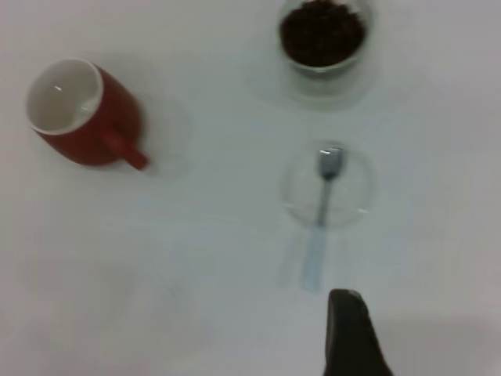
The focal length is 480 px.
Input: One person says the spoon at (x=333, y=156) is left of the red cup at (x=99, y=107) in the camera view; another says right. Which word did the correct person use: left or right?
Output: Right.
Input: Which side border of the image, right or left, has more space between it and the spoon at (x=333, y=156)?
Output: Left.
